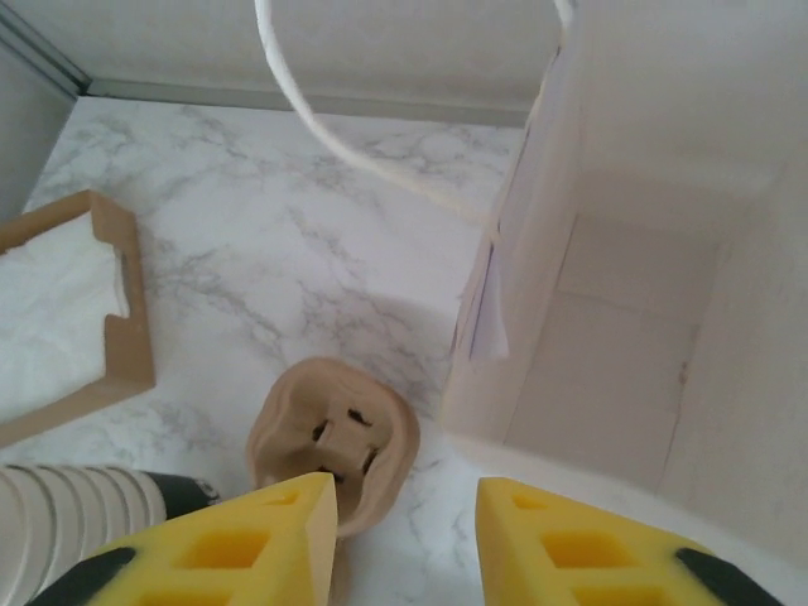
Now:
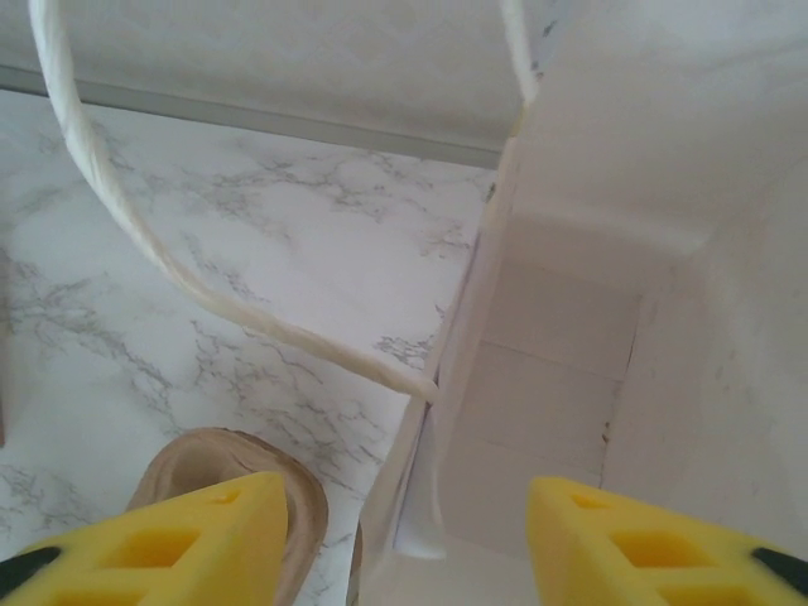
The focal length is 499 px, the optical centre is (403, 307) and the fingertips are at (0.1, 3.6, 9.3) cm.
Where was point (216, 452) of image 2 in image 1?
[325, 377]
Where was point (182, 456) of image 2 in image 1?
[298, 380]
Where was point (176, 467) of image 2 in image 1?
[292, 391]
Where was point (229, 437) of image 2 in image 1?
[335, 364]
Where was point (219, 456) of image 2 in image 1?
[328, 380]
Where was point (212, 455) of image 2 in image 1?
[322, 379]
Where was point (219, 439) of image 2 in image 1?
[327, 366]
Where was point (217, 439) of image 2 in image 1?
[326, 366]
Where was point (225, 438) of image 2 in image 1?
[332, 365]
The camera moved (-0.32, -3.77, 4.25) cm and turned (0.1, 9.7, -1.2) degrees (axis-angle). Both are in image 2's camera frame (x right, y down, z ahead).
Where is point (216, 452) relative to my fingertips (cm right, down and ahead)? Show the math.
Match in image 1: (325, 377)
Lens distortion: small
With the camera's turn undone = (325, 377) rotated by (-0.1, -9.7, 1.2) degrees = (234, 378)
Shift in y = 378 - 452 = -74 px
Pixels from centre = 378 - 307 = 71 px
Depth = (focal length · move down - pixels from centre · move ahead) / shift = (499 · (-3.77) - 71 · 4.25) / (-74) = (-1881.23 - 301.75) / (-74) = -2182.98 / (-74) = 29.5 cm
Right of the camera ≈ -11.2 cm
Down from the camera ≈ 8.7 cm
From the fingertips = (right, down, depth) - fingertips = (-11.2, 8.7, 29.5) - (0.1, 3.6, 9.3) = (-11.3, 5.1, 20.2) cm
Is that point where the fingertips would close? no
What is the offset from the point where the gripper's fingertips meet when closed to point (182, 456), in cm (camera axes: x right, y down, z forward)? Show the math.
Match in image 1: (298, 380)
Lens distortion: small
With the camera's turn undone = (298, 380) rotated by (-0.1, -9.7, 1.2) degrees = (204, 382)
Shift in y = 382 - 456 = -74 px
Pixels from centre = 382 - 307 = 75 px
Depth = (focal length · move down - pixels from centre · move ahead) / shift = (499 · (-3.77) - 75 · 4.25) / (-74) = (-1881.23 - 318.75) / (-74) = -2199.98 / (-74) = 29.7 cm
Right of the camera ≈ -13.3 cm
Down from the camera ≈ 9.0 cm
From the fingertips = (right, down, depth) - fingertips = (-13.3, 9.0, 29.7) - (0.1, 3.6, 9.3) = (-13.4, 5.4, 20.4) cm
Is that point where the fingertips would close? no
